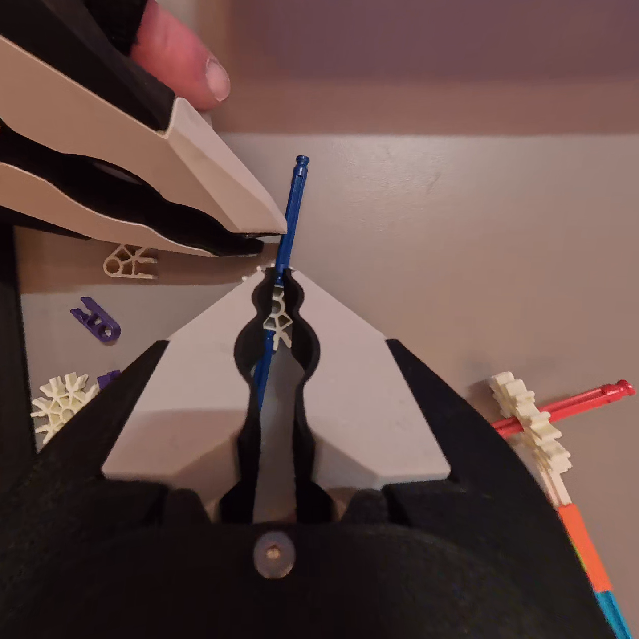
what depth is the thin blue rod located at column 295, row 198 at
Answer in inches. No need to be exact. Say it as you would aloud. Six inches.
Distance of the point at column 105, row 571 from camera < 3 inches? Yes.
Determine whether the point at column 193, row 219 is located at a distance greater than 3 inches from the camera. Yes.
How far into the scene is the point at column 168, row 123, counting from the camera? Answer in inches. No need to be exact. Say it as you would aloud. Three inches.
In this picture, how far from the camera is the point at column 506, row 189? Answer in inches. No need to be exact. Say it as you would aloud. Six inches.
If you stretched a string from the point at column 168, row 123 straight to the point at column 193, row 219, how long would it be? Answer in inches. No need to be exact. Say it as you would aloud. Two inches.
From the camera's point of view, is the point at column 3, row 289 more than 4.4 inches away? Yes.
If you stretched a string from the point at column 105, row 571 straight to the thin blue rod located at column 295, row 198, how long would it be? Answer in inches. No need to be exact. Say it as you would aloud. Five inches.
